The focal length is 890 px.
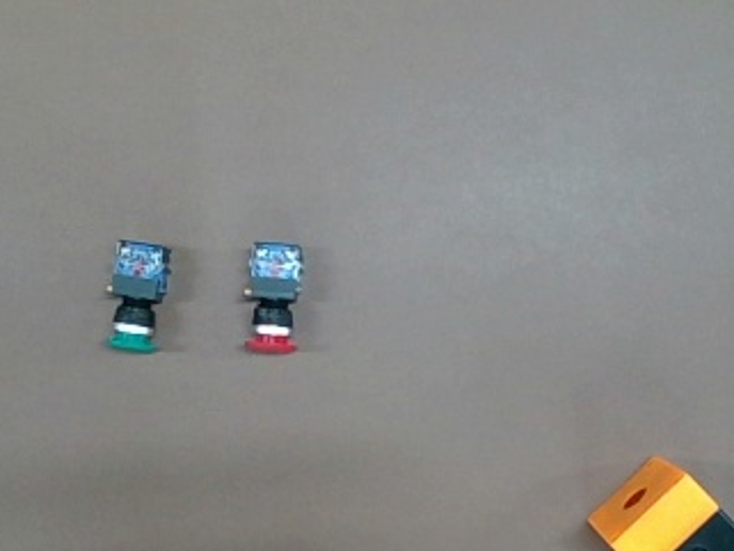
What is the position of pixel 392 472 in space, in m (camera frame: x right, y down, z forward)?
(0.019, 0.149, 0.660)

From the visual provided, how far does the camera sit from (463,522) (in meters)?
0.658

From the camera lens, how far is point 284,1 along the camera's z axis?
66.9cm

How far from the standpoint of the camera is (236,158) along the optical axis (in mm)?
668

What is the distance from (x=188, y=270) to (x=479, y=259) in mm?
217

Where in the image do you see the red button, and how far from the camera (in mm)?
[270, 296], 639 mm

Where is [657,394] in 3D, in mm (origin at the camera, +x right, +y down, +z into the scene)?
(217, 89, 656)

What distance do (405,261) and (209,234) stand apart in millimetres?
148

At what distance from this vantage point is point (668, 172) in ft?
2.162

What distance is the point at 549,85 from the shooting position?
0.663 m

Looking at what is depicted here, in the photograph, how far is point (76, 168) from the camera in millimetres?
671

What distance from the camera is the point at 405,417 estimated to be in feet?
2.166

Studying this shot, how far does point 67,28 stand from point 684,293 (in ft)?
1.630

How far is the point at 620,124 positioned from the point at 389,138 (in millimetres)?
169

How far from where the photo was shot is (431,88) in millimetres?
665
